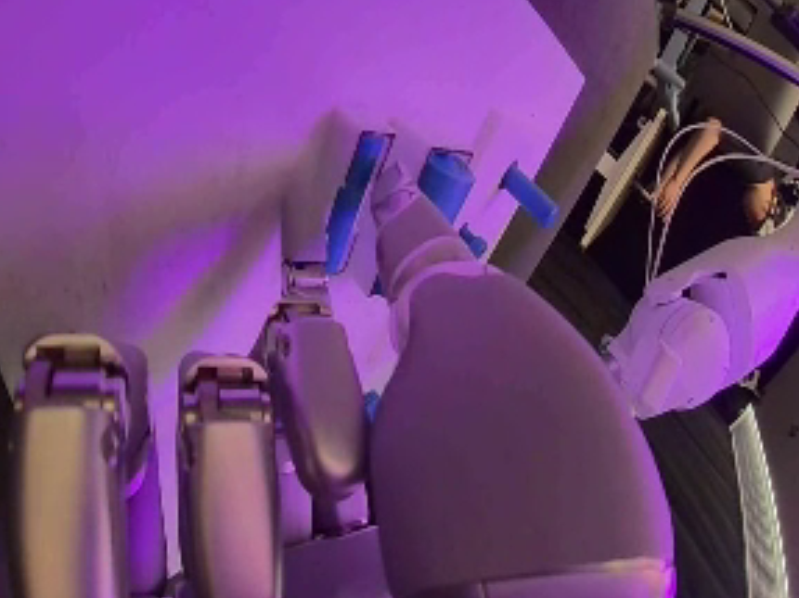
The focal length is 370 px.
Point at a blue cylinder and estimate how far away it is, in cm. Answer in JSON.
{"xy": [446, 179], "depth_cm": 14.9}
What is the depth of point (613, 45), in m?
0.287
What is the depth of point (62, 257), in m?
0.078
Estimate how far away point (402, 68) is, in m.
0.127
